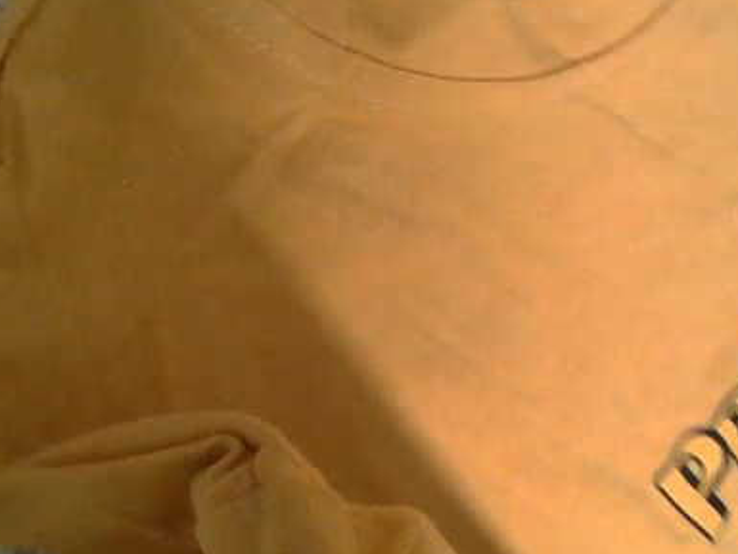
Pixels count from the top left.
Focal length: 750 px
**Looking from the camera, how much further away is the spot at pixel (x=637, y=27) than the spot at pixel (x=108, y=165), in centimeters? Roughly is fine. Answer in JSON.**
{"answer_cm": 6}

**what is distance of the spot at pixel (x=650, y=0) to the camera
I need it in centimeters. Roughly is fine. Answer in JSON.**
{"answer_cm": 17}

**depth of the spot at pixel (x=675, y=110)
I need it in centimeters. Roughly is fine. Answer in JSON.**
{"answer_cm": 18}

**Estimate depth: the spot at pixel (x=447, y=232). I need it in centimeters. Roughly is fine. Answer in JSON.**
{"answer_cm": 15}

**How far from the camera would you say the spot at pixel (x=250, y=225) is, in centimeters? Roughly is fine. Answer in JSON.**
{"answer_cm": 12}

